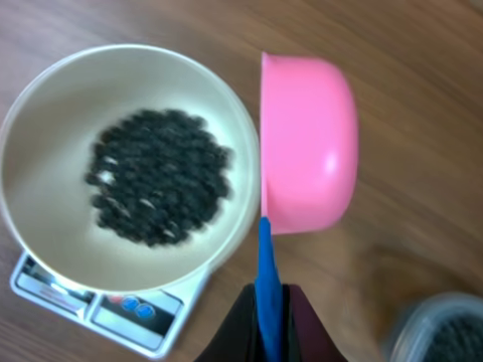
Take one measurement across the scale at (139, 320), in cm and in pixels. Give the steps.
Physical size ≈ 14.2 cm
Edge pixels: (28, 300), (189, 315)
Size in the image = √((189 − 28)² + (315 − 300)²) = 162 px
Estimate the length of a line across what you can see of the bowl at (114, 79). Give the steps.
Physical size ≈ 16.6 cm
Edge pixels: (126, 44), (126, 293)
Size in the image = 293 − 44 = 249 px
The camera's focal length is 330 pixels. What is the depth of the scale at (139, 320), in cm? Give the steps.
Depth = focal length × physical size ÷ size in the image = 330 × 14.2 ÷ 162 = 28.9 cm
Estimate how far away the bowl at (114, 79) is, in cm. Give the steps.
Depth = focal length × physical size ÷ size in the image = 330 × 16.6 ÷ 249 = 22.0 cm
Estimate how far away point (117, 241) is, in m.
0.263
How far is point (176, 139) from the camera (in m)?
0.278
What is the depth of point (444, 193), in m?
0.348
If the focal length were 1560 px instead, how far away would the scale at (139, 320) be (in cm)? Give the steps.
Depth = focal length × physical size ÷ size in the image = 1560 × 14.2 ÷ 162 = 136.7 cm
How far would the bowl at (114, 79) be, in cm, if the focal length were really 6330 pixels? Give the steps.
Depth = focal length × physical size ÷ size in the image = 6330 × 16.6 ÷ 249 = 422.0 cm
